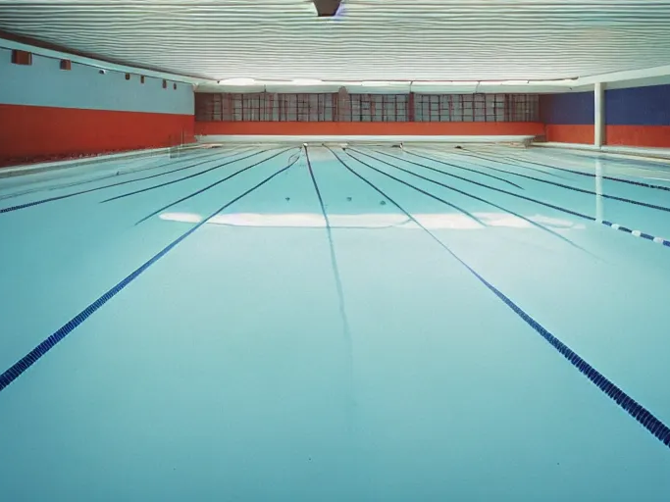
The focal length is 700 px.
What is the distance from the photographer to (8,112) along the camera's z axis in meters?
12.4

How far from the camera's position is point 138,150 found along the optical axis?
18690mm

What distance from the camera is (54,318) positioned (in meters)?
3.49

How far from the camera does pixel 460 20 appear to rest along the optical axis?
32.9 ft

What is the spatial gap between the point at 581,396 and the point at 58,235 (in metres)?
4.76

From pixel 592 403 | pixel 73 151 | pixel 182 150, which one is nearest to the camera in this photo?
pixel 592 403

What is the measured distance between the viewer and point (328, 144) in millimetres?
25891

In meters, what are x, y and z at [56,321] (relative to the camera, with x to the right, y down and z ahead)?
(-1.36, 0.34, 3.44)

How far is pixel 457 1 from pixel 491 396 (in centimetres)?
738

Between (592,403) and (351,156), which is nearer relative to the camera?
(592,403)

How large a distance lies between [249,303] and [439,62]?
43.0ft

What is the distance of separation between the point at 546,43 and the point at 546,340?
10845mm

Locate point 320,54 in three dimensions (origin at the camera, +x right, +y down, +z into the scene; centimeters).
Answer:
(-30, -400, 1418)

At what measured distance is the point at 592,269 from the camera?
14.7 ft

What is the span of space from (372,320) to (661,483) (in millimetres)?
1711

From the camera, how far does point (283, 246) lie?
17.6 ft

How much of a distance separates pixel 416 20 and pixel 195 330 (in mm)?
7888

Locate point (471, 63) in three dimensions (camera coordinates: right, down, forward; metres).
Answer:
(3.13, -4.31, 15.89)

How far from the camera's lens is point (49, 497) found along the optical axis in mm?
1820

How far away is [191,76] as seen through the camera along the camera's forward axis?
21089 millimetres

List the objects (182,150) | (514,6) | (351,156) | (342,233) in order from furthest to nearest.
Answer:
(182,150)
(351,156)
(514,6)
(342,233)

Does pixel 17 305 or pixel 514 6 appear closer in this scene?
pixel 17 305

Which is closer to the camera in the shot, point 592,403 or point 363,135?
point 592,403
